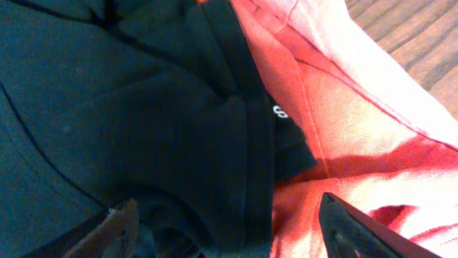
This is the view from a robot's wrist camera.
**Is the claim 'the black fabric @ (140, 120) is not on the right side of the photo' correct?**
yes

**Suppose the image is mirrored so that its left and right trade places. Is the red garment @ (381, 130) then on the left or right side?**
left

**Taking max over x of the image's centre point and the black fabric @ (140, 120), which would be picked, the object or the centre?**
the centre

